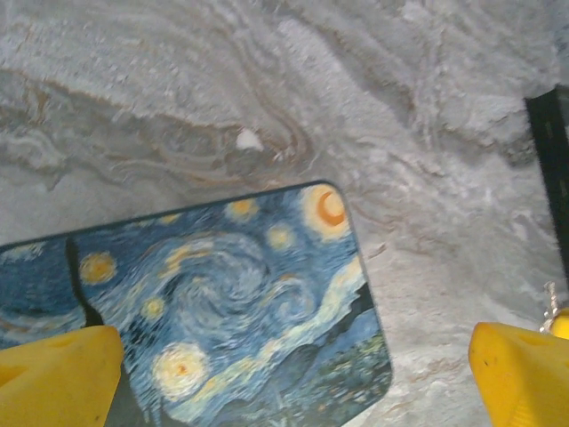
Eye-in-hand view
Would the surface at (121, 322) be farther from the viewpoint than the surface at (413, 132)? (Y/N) N
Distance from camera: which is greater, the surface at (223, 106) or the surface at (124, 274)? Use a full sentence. Comparing the surface at (124, 274) and the surface at (223, 106), the more distant object is the surface at (223, 106).
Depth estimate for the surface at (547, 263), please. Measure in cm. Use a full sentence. The surface at (547, 263) has a depth from the camera of 44.3 centimeters.
